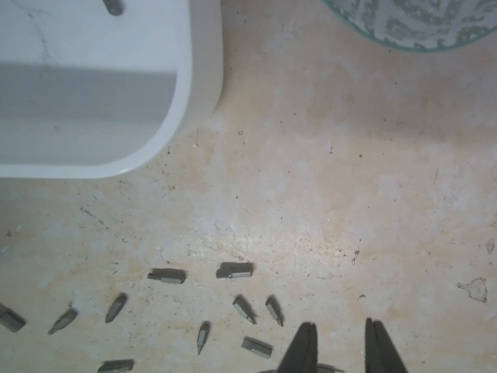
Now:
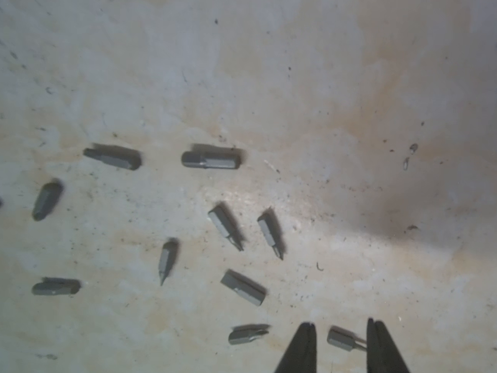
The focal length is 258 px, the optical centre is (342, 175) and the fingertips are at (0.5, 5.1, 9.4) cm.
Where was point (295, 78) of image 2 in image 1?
[285, 223]
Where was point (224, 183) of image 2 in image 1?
[242, 283]
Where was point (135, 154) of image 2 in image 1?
[182, 273]
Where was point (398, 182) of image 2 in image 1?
[350, 272]
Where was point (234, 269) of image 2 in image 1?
[249, 336]
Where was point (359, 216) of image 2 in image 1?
[329, 293]
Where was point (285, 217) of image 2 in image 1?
[282, 299]
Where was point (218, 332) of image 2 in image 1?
out of view
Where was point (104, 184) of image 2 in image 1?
[158, 292]
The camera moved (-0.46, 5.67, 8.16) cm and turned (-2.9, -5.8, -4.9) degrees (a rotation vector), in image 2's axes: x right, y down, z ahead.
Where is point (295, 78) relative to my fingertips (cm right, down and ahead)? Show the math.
Match in image 1: (285, 223)
Lens distortion: small, but non-square pixels can throw off triangulation
Depth by eye ≈ 10.7 cm
Right of the camera ≈ -1.9 cm
Down from the camera ≈ -3.8 cm
Offset = (right, down, depth) - fingertips = (-1.9, -3.8, 10.7) - (0.5, 5.1, 9.4) = (-2.4, -8.9, 1.3) cm
Would the fingertips close on that exact spot? no
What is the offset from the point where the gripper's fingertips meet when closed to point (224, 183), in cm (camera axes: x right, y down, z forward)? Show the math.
Match in image 1: (242, 283)
Lens distortion: small, but non-square pixels can throw off triangulation
Depth by eye ≈ 12.4 cm
Right of the camera = (x - centre x) · depth / focal length = (224 - 342) · 12.4 / 258 = -5.7 cm
Down from the camera = (y - centre y) · depth / focal length = (183 - 175) · 12.4 / 258 = 0.4 cm
Offset = (right, down, depth) - fingertips = (-5.7, 0.4, 12.4) - (0.5, 5.1, 9.4) = (-6.2, -4.7, 3.0) cm
Would the fingertips close on that exact spot? no
